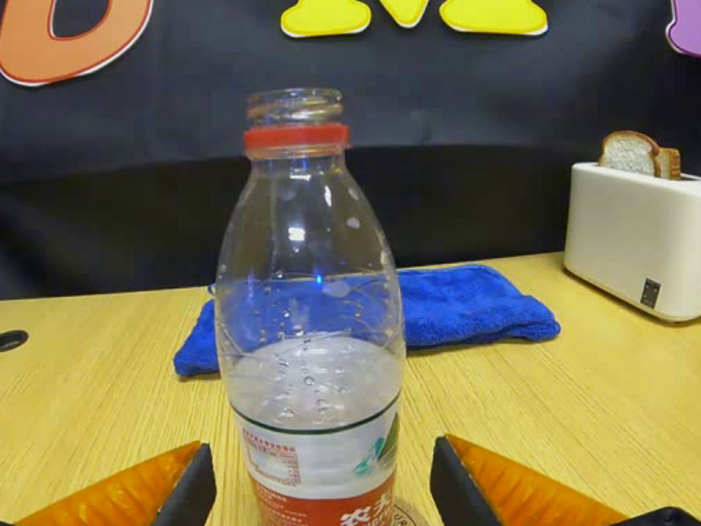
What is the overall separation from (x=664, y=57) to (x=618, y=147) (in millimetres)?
249

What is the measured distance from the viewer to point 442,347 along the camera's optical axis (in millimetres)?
351

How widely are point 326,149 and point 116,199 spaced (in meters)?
0.454

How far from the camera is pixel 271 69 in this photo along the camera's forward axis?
444 millimetres

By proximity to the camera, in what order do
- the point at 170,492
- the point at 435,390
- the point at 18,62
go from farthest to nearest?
the point at 18,62 → the point at 435,390 → the point at 170,492

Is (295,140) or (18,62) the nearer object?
(295,140)

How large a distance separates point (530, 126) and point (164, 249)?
1.561 ft

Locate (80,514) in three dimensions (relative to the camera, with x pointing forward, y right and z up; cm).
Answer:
(8.2, -7.0, -7.6)

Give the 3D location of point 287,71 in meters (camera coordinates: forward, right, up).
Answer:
(0.447, -0.068, 0.244)

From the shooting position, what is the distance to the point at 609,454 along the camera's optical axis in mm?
209

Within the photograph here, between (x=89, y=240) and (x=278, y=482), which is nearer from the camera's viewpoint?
(x=278, y=482)

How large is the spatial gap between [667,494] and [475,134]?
445 mm

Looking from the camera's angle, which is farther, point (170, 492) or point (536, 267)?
point (536, 267)

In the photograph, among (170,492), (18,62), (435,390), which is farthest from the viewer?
(18,62)

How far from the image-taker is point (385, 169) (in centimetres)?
49.0

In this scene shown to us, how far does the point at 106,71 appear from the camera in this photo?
1.392 feet

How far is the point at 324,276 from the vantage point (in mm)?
111

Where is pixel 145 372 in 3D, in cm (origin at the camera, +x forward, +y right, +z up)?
(34.0, -17.6, -10.7)

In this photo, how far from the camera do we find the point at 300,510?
126 mm

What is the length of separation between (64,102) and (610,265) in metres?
0.668

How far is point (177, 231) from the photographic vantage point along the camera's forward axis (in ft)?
1.632

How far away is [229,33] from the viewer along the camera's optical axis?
1.408ft

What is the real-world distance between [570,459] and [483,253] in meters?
0.369
